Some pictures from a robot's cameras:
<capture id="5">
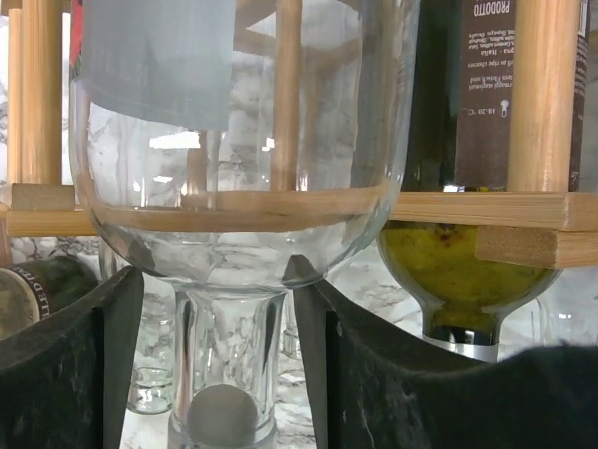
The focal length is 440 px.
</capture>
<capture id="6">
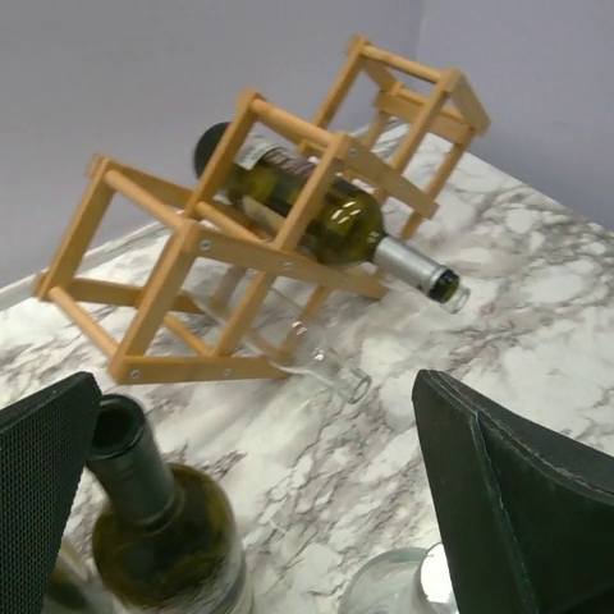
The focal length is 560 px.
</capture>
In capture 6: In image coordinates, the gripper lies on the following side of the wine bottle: right.
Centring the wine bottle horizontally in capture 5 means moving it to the left.
